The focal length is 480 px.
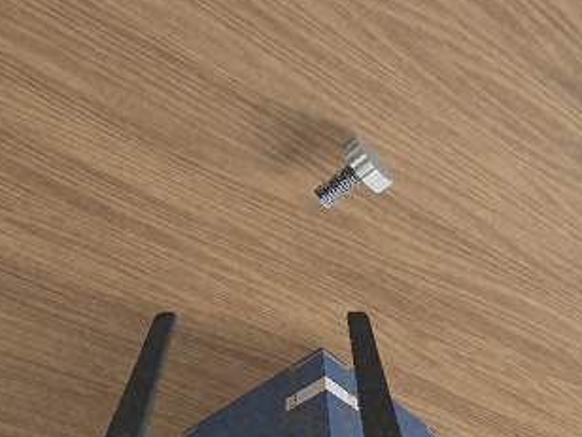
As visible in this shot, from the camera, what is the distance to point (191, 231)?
0.885 feet

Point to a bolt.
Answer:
[354,176]

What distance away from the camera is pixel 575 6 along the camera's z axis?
0.679 ft

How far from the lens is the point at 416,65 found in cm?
22.0

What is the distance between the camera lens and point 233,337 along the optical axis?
0.319 metres
